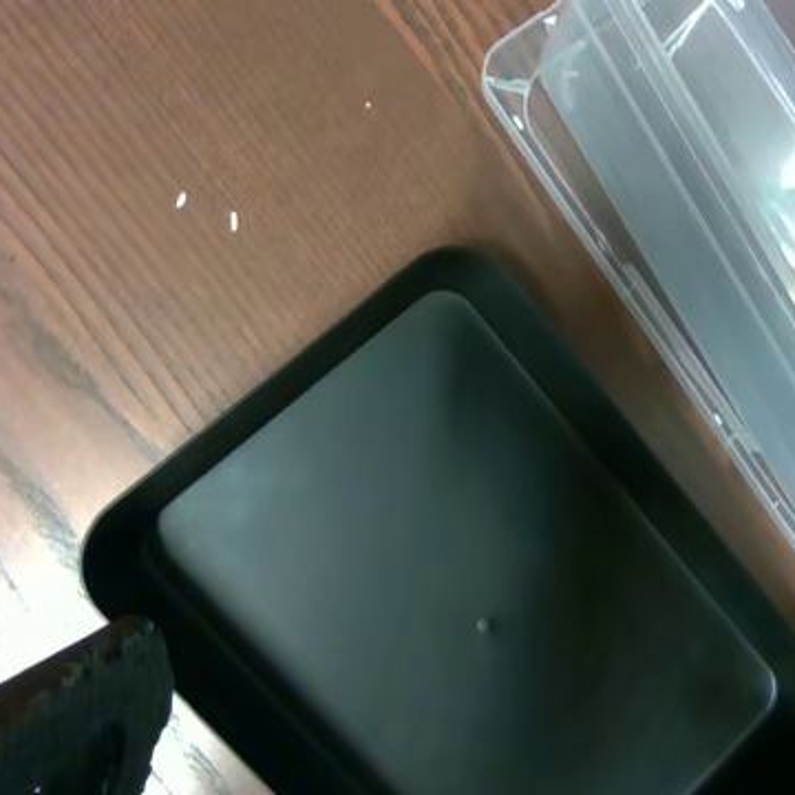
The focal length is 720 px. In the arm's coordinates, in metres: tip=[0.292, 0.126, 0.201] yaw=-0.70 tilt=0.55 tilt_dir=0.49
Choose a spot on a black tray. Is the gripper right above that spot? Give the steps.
Black tray: pixel (451, 599)
Spot straight below the gripper: (372, 506)
Offset right in the picture ≈ 0.034 m
Offset up in the picture ≈ -0.038 m
Picture right, in the arm's axes = (cos(yaw), sin(yaw)) = (cos(-0.70), sin(-0.70)) = (0.765, -0.644)
Picture up, in the arm's axes = (-sin(yaw), cos(yaw)) = (0.644, 0.765)
Move = offset right × picture right + offset up × picture up = 0.034 × (0.765, -0.644) + (-0.038) × (0.644, 0.765) = (0.002, -0.051) m
New position = tip + move = (0.292, 0.126) + (0.002, -0.051) = (0.294, 0.075) m
Length of the move = √(0.002² + (-0.051)²) = 0.051 m
Lined up (within 0.02 m)? 0.051 ≥ 0.02, so no
